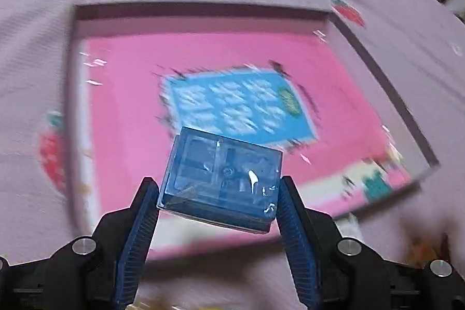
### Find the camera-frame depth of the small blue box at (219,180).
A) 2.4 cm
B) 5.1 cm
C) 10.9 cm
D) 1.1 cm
C)

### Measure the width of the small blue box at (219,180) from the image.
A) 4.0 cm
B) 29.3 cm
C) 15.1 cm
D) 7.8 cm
A)

